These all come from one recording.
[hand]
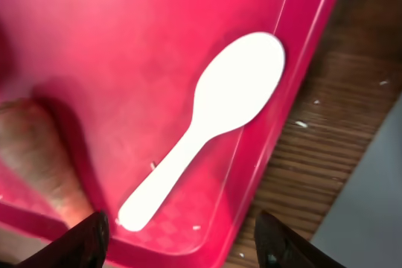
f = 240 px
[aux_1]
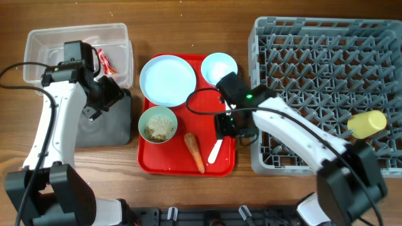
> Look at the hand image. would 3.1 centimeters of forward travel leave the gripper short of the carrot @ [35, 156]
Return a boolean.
true
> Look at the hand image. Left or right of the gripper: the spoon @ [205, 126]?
right
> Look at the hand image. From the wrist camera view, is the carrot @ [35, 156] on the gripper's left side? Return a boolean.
true
